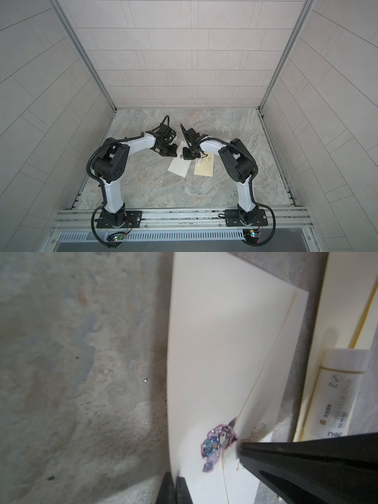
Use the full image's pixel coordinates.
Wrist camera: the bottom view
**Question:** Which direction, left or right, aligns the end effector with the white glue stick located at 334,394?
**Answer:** right

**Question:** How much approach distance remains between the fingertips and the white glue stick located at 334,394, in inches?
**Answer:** 2.2 inches

